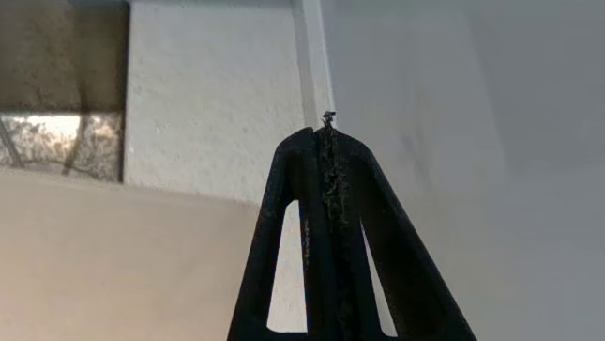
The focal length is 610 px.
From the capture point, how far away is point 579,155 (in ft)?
0.687

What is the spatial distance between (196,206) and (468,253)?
0.885 feet

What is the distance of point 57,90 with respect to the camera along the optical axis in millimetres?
689

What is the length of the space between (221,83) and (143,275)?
0.195 meters

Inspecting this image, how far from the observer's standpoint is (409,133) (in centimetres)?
35.0

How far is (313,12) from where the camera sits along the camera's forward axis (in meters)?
0.557

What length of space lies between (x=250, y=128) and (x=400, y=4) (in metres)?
0.218

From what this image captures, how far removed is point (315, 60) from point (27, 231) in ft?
0.913

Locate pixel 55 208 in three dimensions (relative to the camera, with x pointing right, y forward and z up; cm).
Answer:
(-19.9, 47.5, -3.0)

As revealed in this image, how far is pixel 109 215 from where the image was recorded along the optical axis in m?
0.480

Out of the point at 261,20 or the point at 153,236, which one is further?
the point at 261,20

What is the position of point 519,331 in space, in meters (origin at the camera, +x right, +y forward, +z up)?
(0.085, 0.244, -0.063)

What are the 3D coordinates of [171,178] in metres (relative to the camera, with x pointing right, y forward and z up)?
(-0.112, 0.510, -0.006)

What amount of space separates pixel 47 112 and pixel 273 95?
32.1 centimetres

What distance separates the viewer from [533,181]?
23.5 cm

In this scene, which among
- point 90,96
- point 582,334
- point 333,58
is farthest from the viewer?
point 90,96

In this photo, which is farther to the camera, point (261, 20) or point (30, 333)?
point (261, 20)

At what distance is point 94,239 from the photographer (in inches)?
18.50

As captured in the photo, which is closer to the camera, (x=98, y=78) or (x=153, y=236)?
(x=153, y=236)

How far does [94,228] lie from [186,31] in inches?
8.54

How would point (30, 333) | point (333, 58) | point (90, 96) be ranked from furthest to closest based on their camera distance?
point (90, 96) > point (333, 58) > point (30, 333)

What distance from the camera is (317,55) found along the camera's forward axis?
536 mm

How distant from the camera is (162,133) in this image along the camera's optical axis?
0.526m
